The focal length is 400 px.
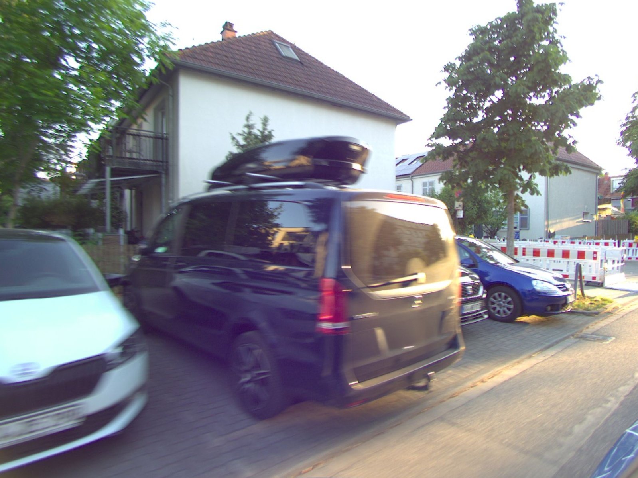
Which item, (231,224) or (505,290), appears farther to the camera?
(505,290)

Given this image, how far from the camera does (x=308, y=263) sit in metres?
2.86

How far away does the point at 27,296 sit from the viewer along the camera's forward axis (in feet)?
9.81

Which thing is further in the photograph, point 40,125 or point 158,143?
point 158,143

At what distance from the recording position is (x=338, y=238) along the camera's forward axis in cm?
275

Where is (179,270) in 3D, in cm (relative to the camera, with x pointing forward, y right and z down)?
(424, -149, 32)

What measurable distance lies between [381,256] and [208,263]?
1.79 meters

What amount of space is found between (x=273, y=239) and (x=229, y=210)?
86 centimetres

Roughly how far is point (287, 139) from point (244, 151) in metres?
0.67

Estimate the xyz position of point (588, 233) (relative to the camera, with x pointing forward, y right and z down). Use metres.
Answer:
(24.55, 16.76, -0.32)

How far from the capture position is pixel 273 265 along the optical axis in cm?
310

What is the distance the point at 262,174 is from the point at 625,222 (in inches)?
1332

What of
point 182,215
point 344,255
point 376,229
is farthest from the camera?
point 182,215

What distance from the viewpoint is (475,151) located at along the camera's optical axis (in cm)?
1056

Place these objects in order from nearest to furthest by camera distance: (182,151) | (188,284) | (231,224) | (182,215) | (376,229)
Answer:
1. (376,229)
2. (231,224)
3. (188,284)
4. (182,215)
5. (182,151)

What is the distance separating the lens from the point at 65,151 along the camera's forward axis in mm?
11559

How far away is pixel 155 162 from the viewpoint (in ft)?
38.7

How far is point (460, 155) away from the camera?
10453 mm

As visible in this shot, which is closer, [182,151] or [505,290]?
[505,290]

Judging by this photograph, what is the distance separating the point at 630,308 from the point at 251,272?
8.68 m

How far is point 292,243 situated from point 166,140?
417 inches

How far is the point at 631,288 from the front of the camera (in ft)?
35.4

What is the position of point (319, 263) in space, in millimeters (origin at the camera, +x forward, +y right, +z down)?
(2791, 1, 164)
